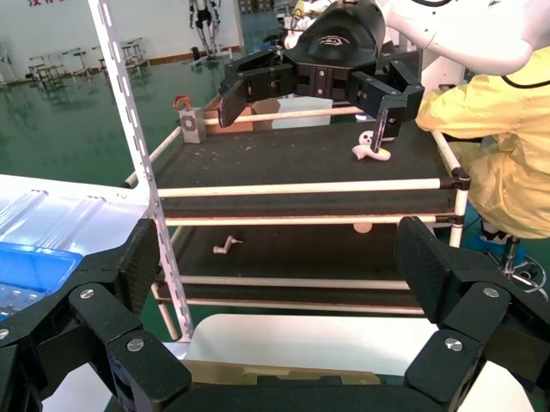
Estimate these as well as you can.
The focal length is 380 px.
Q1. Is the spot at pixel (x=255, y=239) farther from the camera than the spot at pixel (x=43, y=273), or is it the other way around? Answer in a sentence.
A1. The spot at pixel (x=255, y=239) is farther.

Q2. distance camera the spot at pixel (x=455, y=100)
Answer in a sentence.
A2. That's 1.25 m.

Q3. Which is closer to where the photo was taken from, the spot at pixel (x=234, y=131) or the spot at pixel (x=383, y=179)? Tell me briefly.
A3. Looks like the spot at pixel (x=383, y=179).

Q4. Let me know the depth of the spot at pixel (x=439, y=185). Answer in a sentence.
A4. It's 1.08 m away.

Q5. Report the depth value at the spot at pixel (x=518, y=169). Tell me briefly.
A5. 1.23 m from the camera.

